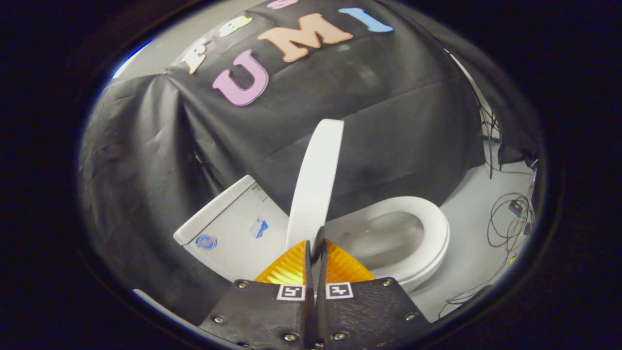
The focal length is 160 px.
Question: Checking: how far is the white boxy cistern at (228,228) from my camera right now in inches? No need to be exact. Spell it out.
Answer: thirteen inches

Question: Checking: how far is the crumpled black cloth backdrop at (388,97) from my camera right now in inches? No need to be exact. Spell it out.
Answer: twenty inches

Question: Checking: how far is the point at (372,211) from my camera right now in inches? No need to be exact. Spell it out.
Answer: eighteen inches

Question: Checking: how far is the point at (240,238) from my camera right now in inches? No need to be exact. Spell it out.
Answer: fourteen inches

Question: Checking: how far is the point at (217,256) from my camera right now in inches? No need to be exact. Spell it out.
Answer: eleven inches

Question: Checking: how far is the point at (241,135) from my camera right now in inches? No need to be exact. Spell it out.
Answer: twenty-nine inches

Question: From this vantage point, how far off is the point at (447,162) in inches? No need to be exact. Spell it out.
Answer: twenty-one inches

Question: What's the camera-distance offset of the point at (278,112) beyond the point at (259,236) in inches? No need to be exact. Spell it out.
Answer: nine inches

